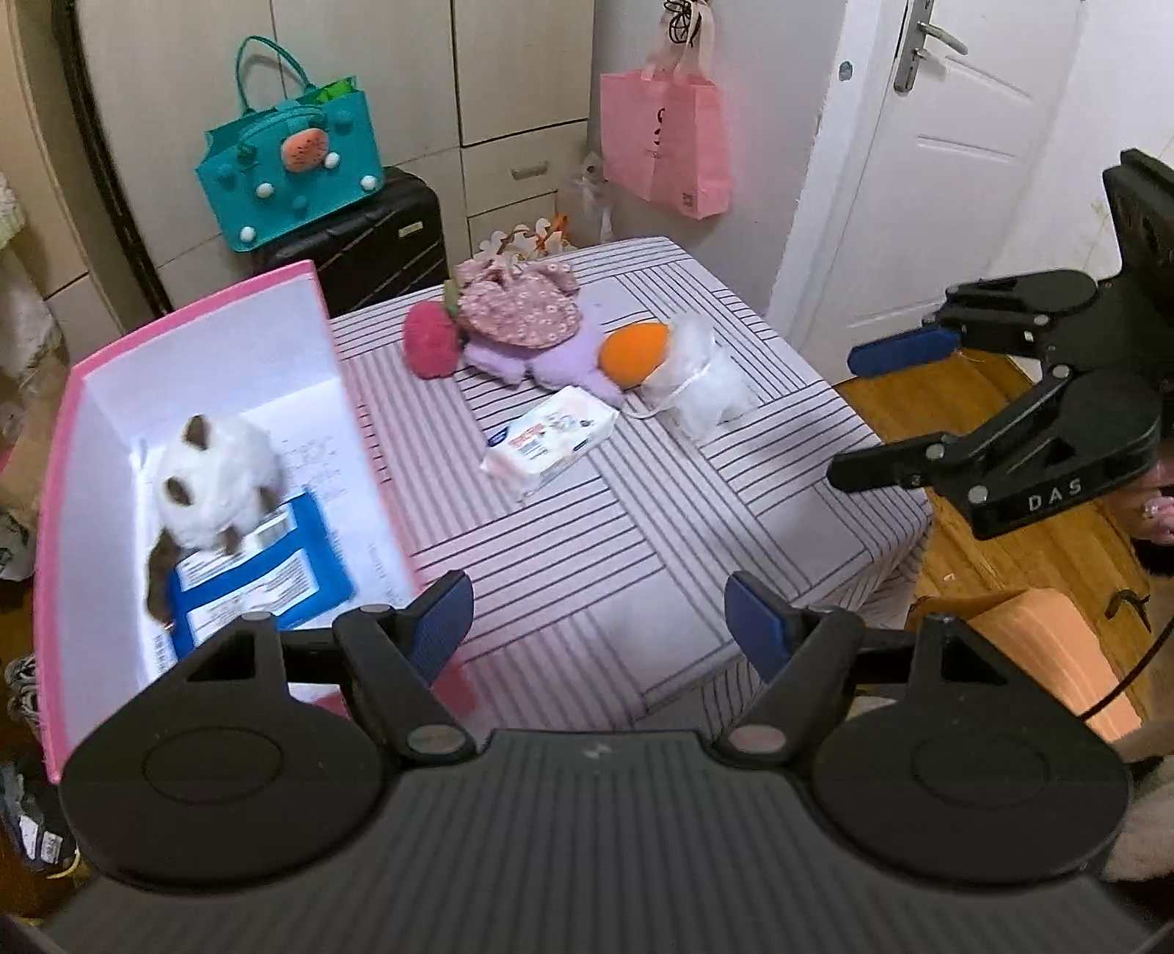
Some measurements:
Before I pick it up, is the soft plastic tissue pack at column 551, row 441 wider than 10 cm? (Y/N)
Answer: N
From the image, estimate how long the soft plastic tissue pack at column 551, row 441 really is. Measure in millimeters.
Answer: Around 86 mm long.
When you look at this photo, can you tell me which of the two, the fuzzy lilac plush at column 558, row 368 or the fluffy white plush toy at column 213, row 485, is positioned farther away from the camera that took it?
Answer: Farther: the fuzzy lilac plush
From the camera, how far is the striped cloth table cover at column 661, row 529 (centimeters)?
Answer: Looks like 33.5 cm.
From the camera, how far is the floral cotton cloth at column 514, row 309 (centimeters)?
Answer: Close to 35.8 cm.
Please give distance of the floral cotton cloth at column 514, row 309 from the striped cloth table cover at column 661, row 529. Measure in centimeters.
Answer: approx 17.4 cm
